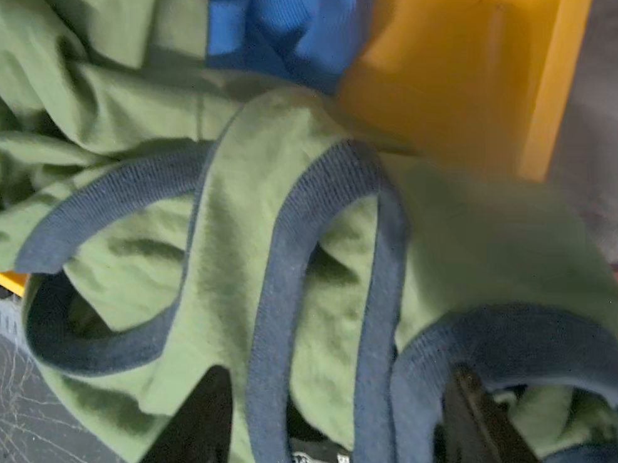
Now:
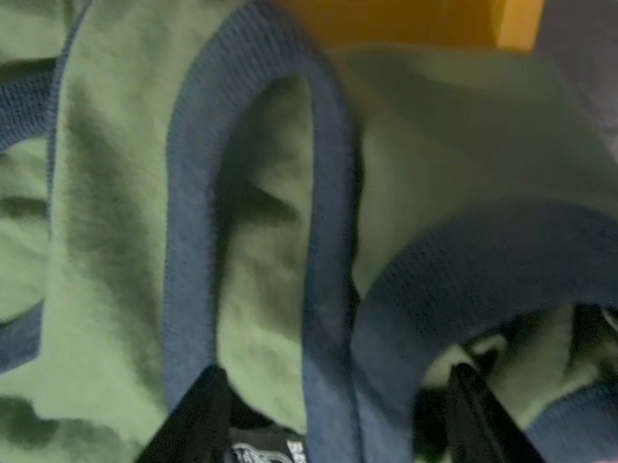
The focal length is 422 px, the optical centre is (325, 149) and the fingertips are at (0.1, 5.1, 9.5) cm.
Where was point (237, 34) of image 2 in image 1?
[336, 165]
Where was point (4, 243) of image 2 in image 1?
[134, 273]
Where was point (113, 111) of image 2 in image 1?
[237, 194]
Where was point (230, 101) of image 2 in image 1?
[328, 210]
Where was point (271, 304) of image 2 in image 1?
[335, 346]
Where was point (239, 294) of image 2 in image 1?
[311, 335]
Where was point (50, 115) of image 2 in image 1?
[193, 192]
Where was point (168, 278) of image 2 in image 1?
[260, 316]
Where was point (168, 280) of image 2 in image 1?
[259, 318]
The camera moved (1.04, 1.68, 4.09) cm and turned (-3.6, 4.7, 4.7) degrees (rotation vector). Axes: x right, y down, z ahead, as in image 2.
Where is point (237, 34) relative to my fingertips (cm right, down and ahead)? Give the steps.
In image 1: (336, 165)
Lens distortion: small, but non-square pixels can throw off triangulation
Depth by eye ~ 8.2 cm
Right of the camera = (x - centre x) * depth / focal length = (237 - 325) * 8.2 / 422 = -1.7 cm
Down from the camera = (y - centre y) * depth / focal length = (34 - 149) * 8.2 / 422 = -2.2 cm
Offset = (right, down, depth) - fingertips = (-1.7, -2.2, 8.2) - (0.1, 5.1, 9.5) = (-1.8, -7.3, -1.3) cm
Between the fingers? no
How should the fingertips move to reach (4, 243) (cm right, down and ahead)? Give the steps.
In image 1: (134, 273)
Lens distortion: small
Corrected for the turn = (134, 273) rotated by (3.6, -4.7, -4.7) degrees = (105, 266)
Disparity in x = 105 - 4 = 101 px
Pixels from centre = 105 - 325 = -220 px
Depth = (focal length * move right - pixels from centre * move ahead) / disparity = (422 * 1.04 - (-220) * 4.09) / 101 = (438.88 - (-899.8)) / 101 = 1338.68 / 101 = 13.3 cm
Right of the camera ~ -10.2 cm
Down from the camera ~ 2.8 cm
Offset = (right, down, depth) - fingertips = (-10.2, 2.8, 13.3) - (0.1, 5.1, 9.5) = (-10.3, -2.3, 3.8) cm
Between the fingers? no
